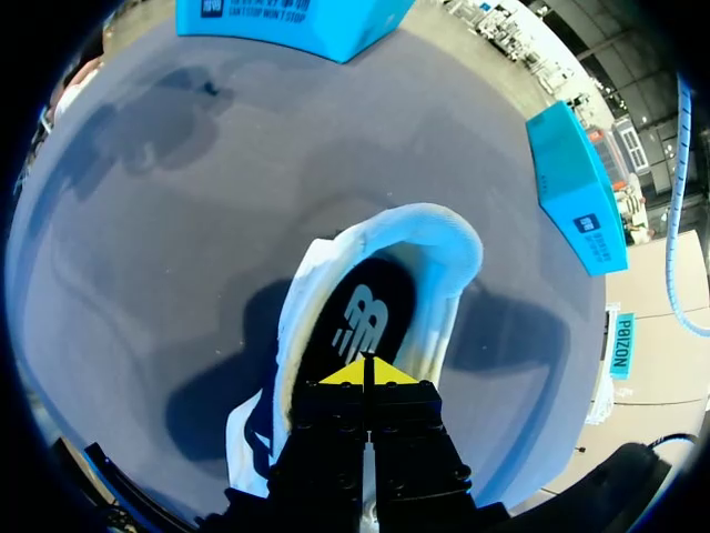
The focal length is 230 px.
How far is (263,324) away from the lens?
15.9 cm

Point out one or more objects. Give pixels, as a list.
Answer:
- black insole [361,317]

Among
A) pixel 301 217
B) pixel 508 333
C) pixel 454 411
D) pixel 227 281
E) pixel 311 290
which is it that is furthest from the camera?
pixel 508 333

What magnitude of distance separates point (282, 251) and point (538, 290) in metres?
0.36

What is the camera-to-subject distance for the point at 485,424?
0.747ft

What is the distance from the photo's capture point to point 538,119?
14.65 inches

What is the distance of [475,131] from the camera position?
0.30 meters

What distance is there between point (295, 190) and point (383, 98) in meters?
0.18

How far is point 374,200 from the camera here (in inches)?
8.22

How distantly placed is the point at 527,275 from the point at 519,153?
26.0 centimetres

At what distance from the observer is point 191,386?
0.13 m

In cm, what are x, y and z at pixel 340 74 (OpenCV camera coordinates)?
(-3.9, -25.6, 21.9)

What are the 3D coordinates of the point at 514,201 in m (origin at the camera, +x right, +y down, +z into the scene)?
(0.226, -0.112, 0.305)

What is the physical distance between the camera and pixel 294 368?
88 mm

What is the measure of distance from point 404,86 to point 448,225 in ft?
1.02

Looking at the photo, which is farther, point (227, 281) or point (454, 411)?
point (454, 411)

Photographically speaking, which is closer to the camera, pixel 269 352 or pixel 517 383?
pixel 269 352

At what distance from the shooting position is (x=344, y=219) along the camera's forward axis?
0.20m
